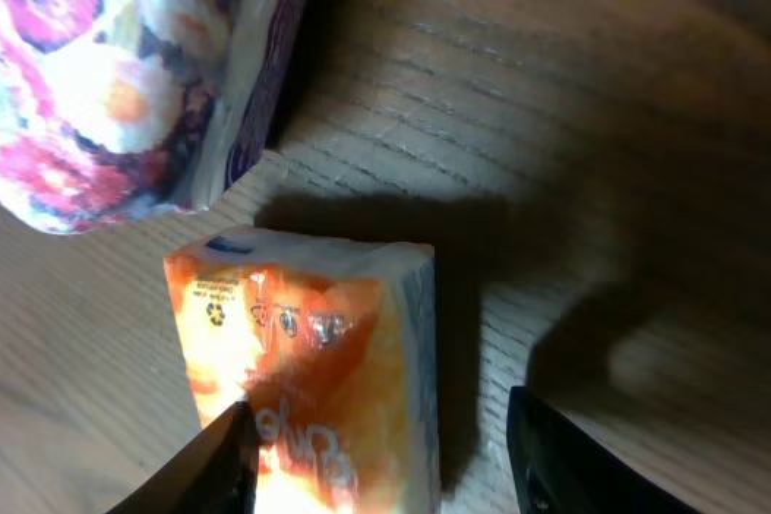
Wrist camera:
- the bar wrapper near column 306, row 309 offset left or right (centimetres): 1 to the left
